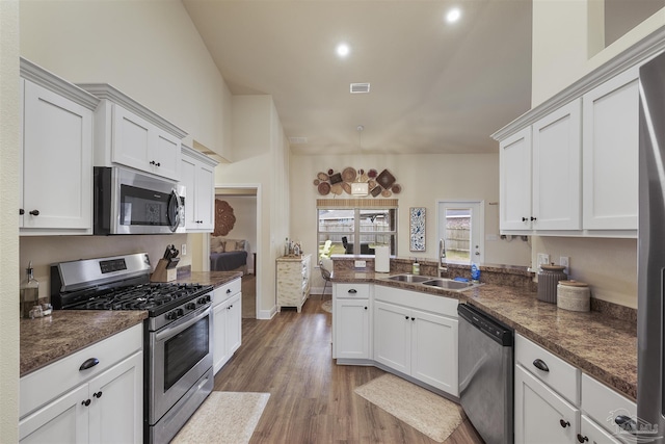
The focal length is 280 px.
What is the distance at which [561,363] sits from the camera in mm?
1226

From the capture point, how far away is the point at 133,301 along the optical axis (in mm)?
1837

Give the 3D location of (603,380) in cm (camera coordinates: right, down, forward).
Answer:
(97, 57, 103)

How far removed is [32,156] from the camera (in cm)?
131

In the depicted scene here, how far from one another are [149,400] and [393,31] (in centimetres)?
387

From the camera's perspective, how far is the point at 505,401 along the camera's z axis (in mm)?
1585

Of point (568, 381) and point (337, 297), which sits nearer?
point (568, 381)

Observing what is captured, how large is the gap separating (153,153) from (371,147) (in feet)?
16.0

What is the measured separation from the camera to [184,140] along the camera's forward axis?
325 cm

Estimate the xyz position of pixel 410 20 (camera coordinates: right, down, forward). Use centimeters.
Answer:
(82, -210, 297)

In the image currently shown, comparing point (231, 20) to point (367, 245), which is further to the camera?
point (367, 245)

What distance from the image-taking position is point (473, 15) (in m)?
2.87

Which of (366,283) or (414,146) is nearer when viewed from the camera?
(366,283)

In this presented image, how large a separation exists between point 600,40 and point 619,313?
1.61 metres

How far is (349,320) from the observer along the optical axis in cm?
290

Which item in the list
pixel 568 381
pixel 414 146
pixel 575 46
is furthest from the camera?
pixel 414 146

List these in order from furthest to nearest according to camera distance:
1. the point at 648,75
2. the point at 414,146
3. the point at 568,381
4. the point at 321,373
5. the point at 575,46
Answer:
1. the point at 414,146
2. the point at 321,373
3. the point at 575,46
4. the point at 568,381
5. the point at 648,75

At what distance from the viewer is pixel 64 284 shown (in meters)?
1.70

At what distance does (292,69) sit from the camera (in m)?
3.84

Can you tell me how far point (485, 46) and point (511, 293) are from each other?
9.25 feet

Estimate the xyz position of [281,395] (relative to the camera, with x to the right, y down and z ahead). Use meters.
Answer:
(-0.44, 1.48, 2.42)

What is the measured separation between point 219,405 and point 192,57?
365 centimetres

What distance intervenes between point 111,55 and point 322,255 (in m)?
5.08
